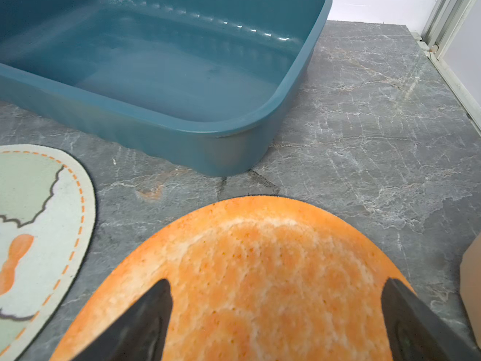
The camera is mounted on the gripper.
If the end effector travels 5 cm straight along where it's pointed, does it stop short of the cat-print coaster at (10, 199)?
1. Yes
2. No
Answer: 1. Yes
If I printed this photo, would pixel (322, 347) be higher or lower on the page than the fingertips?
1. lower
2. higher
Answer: 1. lower
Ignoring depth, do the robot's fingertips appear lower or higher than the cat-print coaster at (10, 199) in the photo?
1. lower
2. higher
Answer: 1. lower
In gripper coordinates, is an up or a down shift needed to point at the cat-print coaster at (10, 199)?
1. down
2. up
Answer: 1. down
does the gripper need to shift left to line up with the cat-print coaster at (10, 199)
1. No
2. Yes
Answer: 2. Yes
